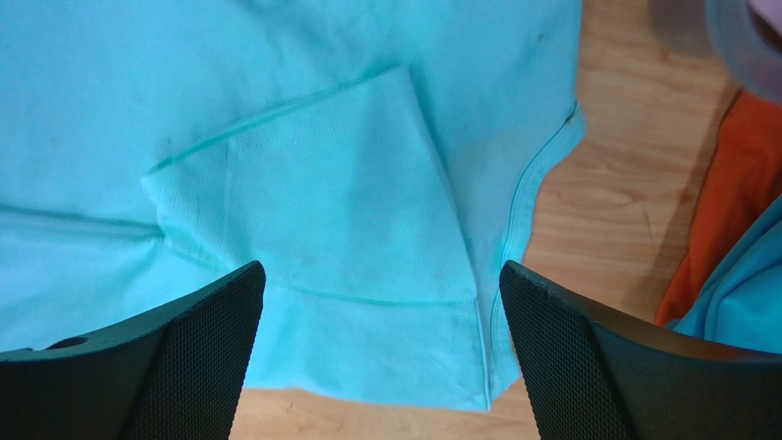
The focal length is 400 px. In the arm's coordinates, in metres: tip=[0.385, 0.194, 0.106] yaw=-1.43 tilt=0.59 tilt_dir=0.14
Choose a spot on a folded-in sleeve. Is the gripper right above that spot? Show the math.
Folded-in sleeve: pixel (349, 201)
Going straight down, the gripper lands at: (387, 205)
Gap right in the picture ≈ -0.022 m
Gap up in the picture ≈ 0.003 m
Picture right, in the arm's axes = (cos(yaw), sin(yaw)) = (cos(-1.43), sin(-1.43)) = (0.140, -0.990)
Picture up, in the arm's axes = (-sin(yaw), cos(yaw)) = (0.990, 0.140)
Move = gap right * picture right + gap up * picture up = -0.022 * (0.140, -0.990) + 0.003 * (0.990, 0.140) = (0.000, 0.022) m
Target = tip + move = (0.385, 0.194) + (0.000, 0.022) = (0.385, 0.216) m
Distance to move = sqrt(0.000^2 + 0.022^2) = 0.022 m
Lined up (within 0.02 m)? 0.022 >= 0.02, so no
